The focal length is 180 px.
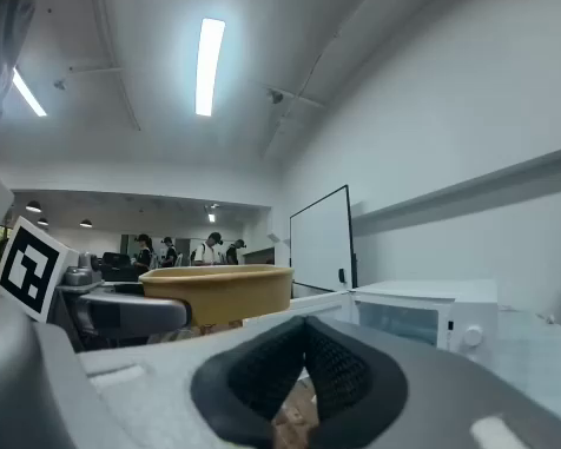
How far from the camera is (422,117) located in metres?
0.891

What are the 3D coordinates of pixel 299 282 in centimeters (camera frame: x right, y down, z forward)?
(22.6, 69.9, 207.6)

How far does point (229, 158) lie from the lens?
3207 mm

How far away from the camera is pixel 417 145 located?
3.095 ft

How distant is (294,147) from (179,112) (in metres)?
1.922

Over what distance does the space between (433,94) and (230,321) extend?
157.8 centimetres

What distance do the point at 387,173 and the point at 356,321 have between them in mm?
1134

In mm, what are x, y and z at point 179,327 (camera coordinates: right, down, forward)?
(-87, 84, 130)

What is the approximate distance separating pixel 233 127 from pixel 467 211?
313.8cm

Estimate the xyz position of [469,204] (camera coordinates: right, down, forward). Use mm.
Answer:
(1120, -131, 715)

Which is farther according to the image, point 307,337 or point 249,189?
point 249,189

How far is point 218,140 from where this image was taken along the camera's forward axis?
9.957ft

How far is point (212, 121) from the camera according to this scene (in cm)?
259.2

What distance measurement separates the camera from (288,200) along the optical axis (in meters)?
3.048

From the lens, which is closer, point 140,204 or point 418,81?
point 418,81

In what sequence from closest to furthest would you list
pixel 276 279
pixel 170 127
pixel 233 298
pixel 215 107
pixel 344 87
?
pixel 233 298 → pixel 276 279 → pixel 344 87 → pixel 215 107 → pixel 170 127

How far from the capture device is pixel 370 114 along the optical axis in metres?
1.359

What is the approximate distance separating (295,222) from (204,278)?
2181mm

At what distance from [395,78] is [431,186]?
1.043 meters

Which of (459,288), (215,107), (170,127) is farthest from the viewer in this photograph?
(170,127)

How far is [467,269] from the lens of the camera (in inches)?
27.63

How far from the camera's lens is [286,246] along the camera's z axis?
3023 mm

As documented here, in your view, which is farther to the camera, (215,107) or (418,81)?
(215,107)
